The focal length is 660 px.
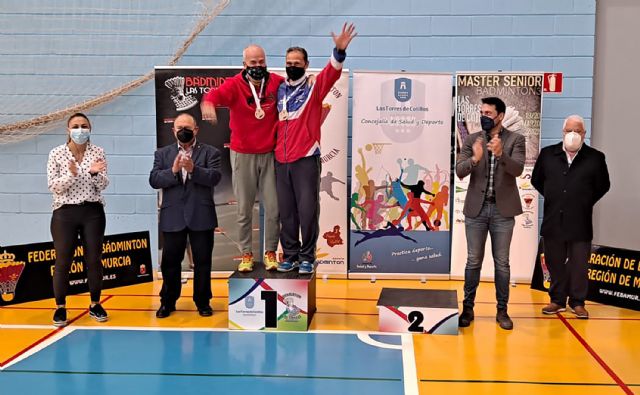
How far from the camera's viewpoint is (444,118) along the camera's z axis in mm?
6242

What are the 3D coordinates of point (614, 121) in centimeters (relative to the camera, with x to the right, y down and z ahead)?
(291, -75, 647)

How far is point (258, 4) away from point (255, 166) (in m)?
2.60

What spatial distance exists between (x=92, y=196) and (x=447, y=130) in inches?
131

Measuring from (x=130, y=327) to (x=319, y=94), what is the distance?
6.92ft

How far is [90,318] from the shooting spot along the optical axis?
488cm

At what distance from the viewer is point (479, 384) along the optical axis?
141 inches

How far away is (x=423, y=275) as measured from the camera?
6.33 metres

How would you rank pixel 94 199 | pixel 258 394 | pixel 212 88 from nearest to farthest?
pixel 258 394 → pixel 94 199 → pixel 212 88

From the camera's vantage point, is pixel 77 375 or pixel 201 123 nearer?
pixel 77 375

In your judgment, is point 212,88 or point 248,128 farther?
point 212,88

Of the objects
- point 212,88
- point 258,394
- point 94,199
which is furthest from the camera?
point 212,88

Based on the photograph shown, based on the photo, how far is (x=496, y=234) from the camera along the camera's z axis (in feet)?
14.9

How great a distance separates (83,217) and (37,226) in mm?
2523

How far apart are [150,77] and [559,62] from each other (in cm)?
404

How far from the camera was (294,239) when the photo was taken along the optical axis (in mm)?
4715

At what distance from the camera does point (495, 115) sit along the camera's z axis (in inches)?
174

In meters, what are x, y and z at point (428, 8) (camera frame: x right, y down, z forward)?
(1.08, -1.88, 6.52)

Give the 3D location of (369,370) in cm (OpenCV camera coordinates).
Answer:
(29, 100, 379)

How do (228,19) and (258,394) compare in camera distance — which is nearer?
(258,394)

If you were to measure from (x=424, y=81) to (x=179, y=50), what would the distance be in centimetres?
238

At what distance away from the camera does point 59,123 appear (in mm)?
6648

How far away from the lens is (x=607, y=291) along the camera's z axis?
5.39 m
